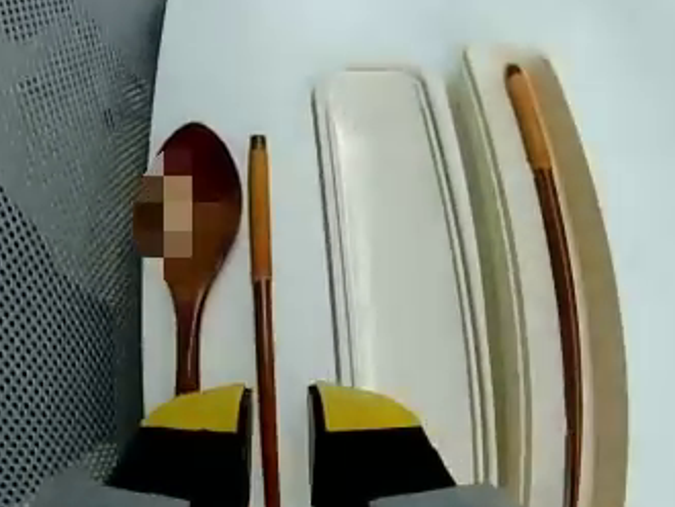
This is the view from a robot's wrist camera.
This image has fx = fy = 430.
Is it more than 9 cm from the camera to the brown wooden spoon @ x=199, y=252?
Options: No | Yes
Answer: Yes
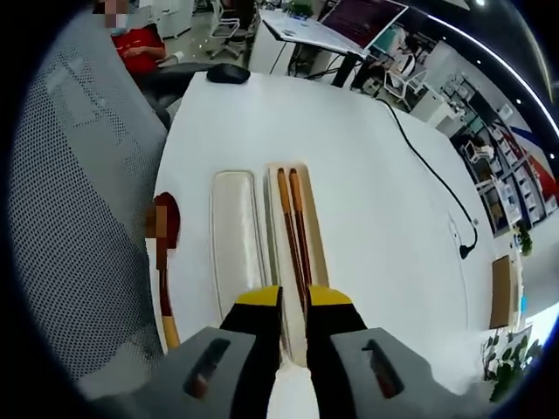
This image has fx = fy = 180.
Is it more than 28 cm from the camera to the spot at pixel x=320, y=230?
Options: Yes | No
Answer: No
